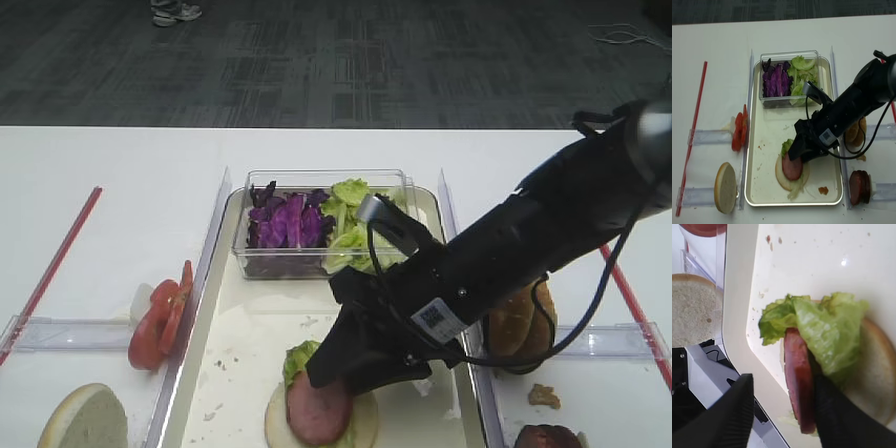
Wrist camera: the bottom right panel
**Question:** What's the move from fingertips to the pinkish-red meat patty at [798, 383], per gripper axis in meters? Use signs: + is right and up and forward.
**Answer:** (0.007, 0.007, -0.003)

